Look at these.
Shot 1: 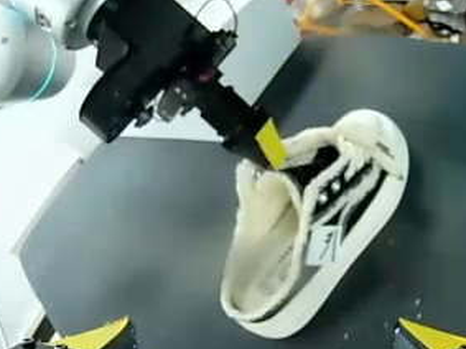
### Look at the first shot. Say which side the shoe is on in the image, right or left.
right

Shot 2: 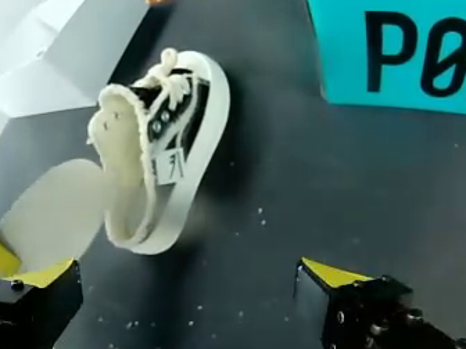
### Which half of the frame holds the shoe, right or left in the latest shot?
left

